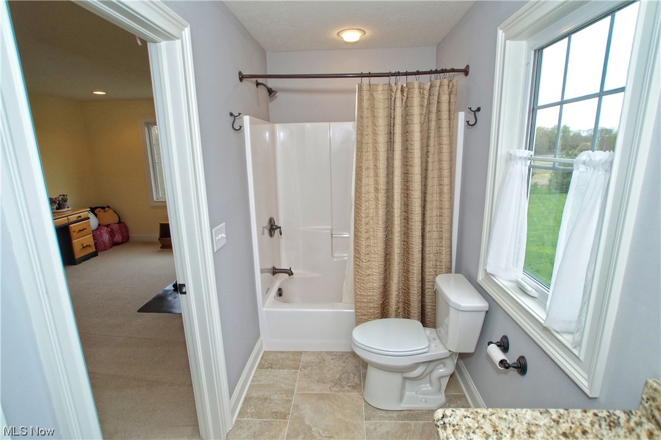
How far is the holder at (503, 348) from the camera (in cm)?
142.4
